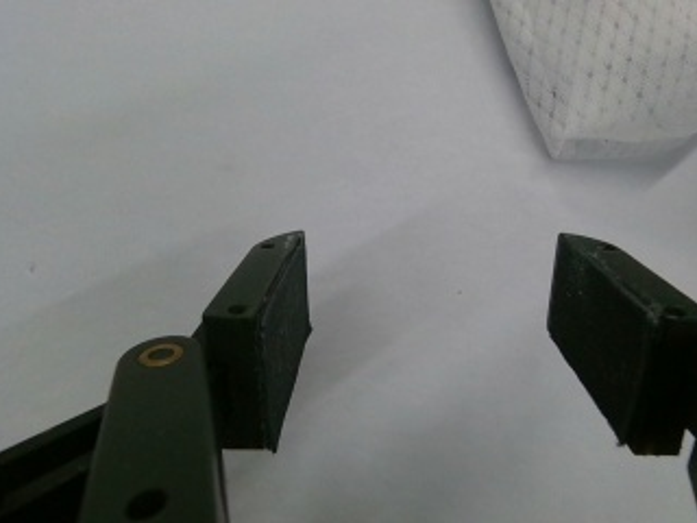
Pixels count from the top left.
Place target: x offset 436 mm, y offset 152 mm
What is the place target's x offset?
436 mm

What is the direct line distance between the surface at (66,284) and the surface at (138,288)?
Approximately 1.8 cm.

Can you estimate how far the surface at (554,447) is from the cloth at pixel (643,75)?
Approximately 15.0 cm.

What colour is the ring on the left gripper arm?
Gold or brass

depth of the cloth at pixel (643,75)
Approximately 18.1 cm.

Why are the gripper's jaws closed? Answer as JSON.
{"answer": "The jaws aren't closed; they are open with a wide gap between them."}

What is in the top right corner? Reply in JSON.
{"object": "white fabric-like item with a diamond-pattern texture"}

